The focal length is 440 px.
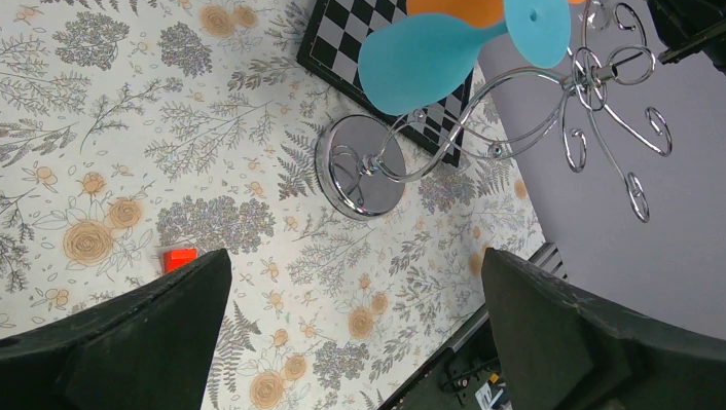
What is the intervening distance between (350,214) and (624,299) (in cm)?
62.2

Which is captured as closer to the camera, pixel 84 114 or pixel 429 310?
pixel 84 114

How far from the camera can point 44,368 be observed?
62 mm

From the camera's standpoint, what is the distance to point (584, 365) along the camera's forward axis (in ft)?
0.267

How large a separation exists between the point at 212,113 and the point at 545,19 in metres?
0.354

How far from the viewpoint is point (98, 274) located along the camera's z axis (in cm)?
40.2

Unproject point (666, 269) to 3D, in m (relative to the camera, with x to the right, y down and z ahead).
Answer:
(0.548, 0.117, 0.788)

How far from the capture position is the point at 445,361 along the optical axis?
0.653 meters

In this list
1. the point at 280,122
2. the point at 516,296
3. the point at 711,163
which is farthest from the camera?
the point at 711,163

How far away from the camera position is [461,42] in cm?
35.9

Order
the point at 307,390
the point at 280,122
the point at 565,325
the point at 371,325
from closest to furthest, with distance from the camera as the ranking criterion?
the point at 565,325, the point at 307,390, the point at 280,122, the point at 371,325

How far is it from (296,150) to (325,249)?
0.426 feet

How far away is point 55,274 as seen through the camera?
382mm

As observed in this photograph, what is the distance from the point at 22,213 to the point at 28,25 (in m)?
0.174

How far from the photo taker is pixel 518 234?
838 mm

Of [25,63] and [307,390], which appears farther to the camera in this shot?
[307,390]

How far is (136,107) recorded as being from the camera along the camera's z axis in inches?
17.60

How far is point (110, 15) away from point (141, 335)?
47.0cm

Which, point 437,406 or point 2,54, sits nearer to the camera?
point 2,54

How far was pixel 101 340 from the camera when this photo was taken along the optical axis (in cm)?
7.5

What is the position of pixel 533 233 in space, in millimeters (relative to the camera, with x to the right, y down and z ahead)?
(337, 57, 873)

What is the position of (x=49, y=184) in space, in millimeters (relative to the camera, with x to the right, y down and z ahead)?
(-278, -18, 390)

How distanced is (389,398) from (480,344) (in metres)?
0.193
